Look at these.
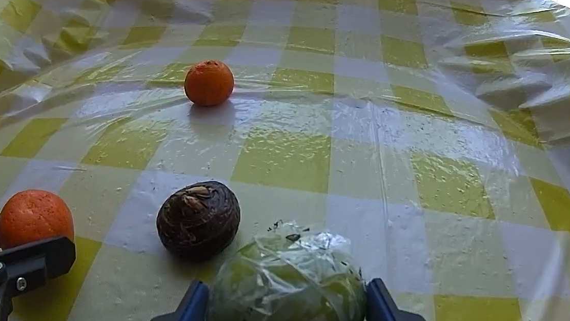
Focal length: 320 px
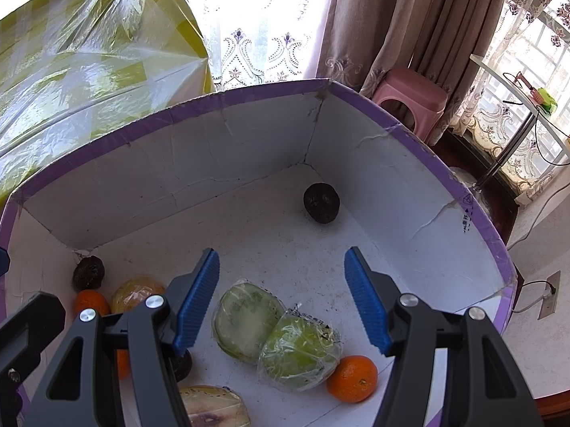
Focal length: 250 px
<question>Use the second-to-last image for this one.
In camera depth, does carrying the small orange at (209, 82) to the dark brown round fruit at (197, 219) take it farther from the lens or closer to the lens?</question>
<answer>Closer</answer>
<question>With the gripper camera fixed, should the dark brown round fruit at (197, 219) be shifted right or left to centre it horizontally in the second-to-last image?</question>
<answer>Right</answer>
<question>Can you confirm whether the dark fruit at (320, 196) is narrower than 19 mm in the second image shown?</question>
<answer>No</answer>
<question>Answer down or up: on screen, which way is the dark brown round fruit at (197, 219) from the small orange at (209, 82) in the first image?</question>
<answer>Down</answer>
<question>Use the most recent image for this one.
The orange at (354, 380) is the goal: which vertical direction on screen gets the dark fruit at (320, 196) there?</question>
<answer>Down</answer>
